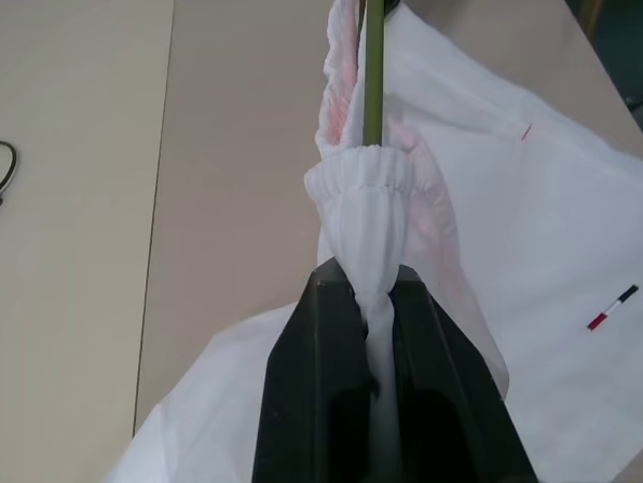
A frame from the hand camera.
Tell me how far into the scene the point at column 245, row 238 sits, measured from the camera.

32.0 cm

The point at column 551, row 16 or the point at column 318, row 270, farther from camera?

The point at column 551, row 16

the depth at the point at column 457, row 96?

31.4 cm

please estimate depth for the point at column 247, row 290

30.3 cm

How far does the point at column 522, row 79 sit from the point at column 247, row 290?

25.6 cm

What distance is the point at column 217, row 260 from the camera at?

32.1 cm

